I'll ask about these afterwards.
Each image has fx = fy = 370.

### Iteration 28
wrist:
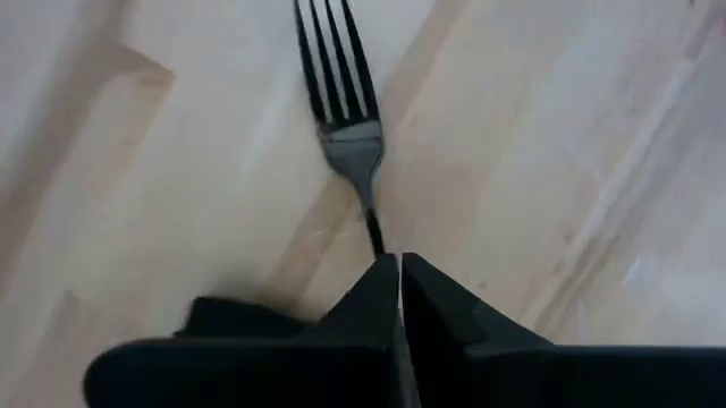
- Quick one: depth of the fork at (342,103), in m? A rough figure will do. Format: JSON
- {"estimate_m": 0.14}
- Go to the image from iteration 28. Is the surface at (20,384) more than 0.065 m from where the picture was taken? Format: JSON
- {"estimate": true}

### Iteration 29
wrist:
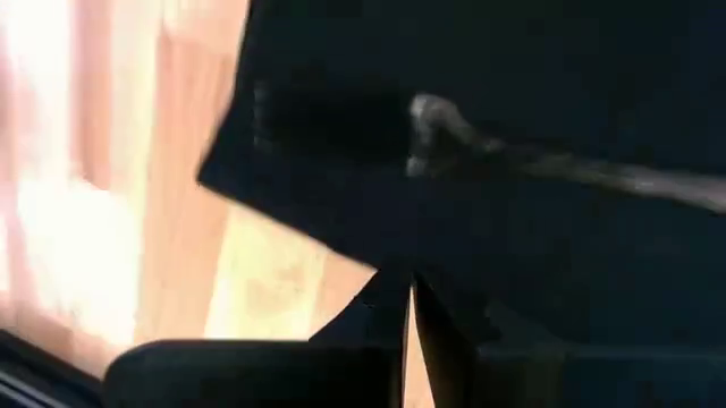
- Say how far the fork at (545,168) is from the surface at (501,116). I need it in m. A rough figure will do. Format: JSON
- {"estimate_m": 0.02}
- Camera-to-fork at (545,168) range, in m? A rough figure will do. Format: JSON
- {"estimate_m": 0.12}
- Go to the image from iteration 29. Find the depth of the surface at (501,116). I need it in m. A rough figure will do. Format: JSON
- {"estimate_m": 0.12}
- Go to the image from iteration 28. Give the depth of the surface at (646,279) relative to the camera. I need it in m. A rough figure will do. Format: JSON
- {"estimate_m": 0.15}
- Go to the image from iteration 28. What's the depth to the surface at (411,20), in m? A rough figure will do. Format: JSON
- {"estimate_m": 0.14}
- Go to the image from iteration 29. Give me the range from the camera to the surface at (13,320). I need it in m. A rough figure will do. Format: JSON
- {"estimate_m": 0.22}
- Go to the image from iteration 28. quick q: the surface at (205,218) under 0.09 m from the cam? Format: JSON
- {"estimate": false}
